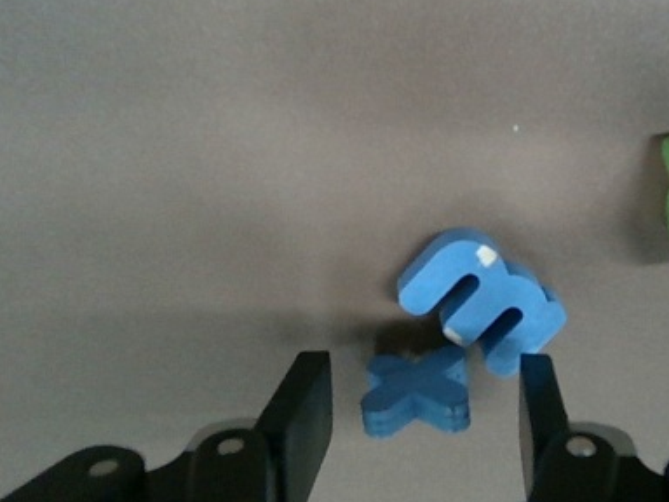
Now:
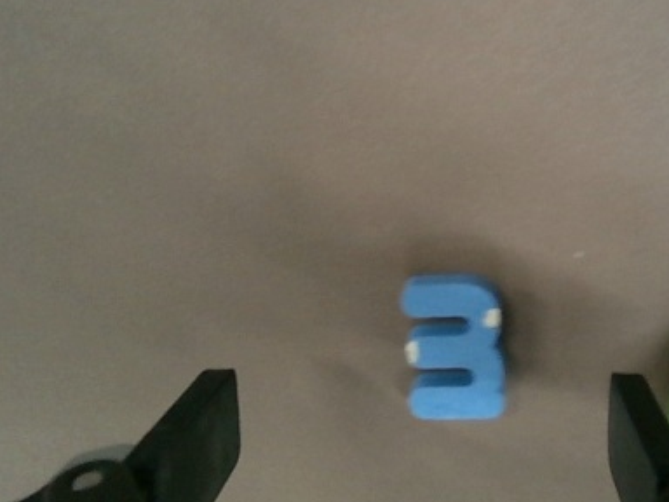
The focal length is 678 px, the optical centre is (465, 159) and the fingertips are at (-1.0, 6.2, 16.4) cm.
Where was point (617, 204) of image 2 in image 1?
[532, 59]
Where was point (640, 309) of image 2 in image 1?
[601, 152]
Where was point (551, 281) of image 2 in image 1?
[503, 169]
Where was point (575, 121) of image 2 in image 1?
out of view
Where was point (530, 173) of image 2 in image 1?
[430, 70]
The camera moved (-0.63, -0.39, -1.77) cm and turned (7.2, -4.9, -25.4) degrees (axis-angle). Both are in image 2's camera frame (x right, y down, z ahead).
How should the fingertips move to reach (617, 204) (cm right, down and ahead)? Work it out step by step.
Match in image 1: (532, 59)
Lens distortion: small, but the point shifts too little to triangulate reliably
Depth by eye: about 16.5 cm
Right of the camera = (x - centre x) * depth / focal length = (617 - 465) * 16.5 / 678 = 3.7 cm
Down from the camera = (y - centre y) * depth / focal length = (204 - 159) * 16.5 / 678 = 1.1 cm
Offset = (right, down, depth) - fingertips = (3.7, 1.1, 16.5) - (-1.0, 6.2, 16.4) = (4.7, -5.1, 0.1) cm
Would closing now pinch that exact spot? no
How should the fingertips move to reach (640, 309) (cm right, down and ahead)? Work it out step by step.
Match in image 1: (601, 152)
Lens distortion: small
Corrected for the turn = (601, 152) rotated by (-7.2, 4.9, 25.4) degrees = (633, 310)
Parallax in x = 633 - 640 = -7 px, too small to triangulate
Depth by eye: about 17.0 cm
Right of the camera = (x - centre x) * depth / focal length = (640 - 465) * 17.0 / 678 = 4.4 cm
Down from the camera = (y - centre y) * depth / focal length = (309 - 159) * 17.0 / 678 = 3.8 cm
Offset = (right, down, depth) - fingertips = (4.4, 3.8, 17.0) - (-1.0, 6.2, 16.4) = (5.4, -2.4, 0.6) cm
Would closing now pinch that exact spot? no
